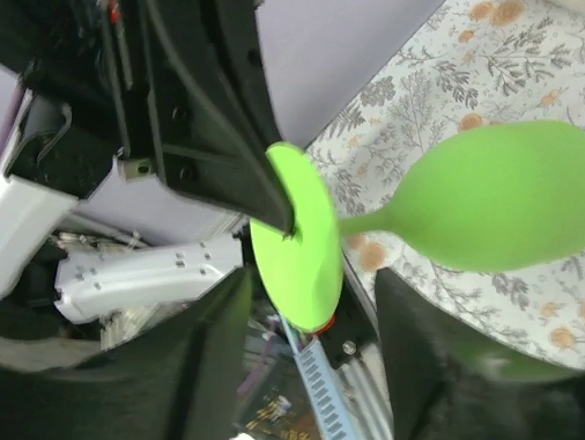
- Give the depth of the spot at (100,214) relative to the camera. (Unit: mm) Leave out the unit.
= 783
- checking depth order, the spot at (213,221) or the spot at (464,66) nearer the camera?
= spot at (464,66)
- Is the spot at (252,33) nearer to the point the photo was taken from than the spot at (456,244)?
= no
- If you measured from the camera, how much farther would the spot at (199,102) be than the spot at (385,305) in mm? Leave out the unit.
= 69
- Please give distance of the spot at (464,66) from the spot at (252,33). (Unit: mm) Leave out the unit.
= 454
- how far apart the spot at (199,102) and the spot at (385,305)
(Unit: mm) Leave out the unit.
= 127
